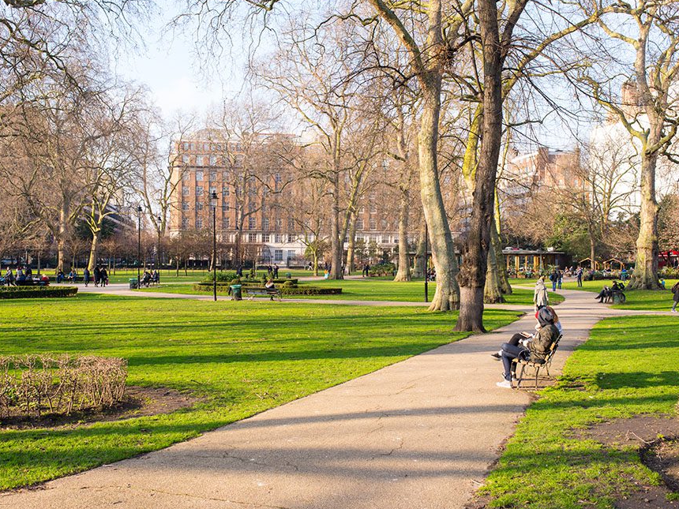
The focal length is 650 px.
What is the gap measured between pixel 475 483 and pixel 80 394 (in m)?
4.86

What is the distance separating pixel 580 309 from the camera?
24.5 m

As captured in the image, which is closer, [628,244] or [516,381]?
[516,381]

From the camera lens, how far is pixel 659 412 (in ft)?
23.7

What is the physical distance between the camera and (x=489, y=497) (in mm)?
4674

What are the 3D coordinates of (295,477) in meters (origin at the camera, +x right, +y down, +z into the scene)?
(-0.34, 1.76, 5.09)

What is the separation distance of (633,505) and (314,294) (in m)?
27.8

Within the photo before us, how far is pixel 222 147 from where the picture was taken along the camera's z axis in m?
60.5

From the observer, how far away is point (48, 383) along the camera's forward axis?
23.9 ft

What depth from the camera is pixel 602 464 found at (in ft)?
17.6

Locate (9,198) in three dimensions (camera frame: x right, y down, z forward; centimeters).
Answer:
(-2239, -380, 4373)

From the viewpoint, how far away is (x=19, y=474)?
518 cm

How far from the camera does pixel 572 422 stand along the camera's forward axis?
680 cm

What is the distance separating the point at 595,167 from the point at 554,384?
60.2m

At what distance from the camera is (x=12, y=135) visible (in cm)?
2149

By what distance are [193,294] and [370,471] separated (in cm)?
2949

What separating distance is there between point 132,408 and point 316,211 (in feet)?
186

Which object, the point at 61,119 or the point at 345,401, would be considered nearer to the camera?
the point at 345,401

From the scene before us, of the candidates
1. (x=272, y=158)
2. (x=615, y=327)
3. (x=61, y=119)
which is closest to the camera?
(x=615, y=327)

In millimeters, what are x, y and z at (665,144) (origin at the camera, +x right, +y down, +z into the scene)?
(16066, -5453, 31998)

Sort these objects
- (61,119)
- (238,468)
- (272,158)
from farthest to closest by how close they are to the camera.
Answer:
(272,158), (61,119), (238,468)

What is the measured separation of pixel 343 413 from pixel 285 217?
68.0 meters
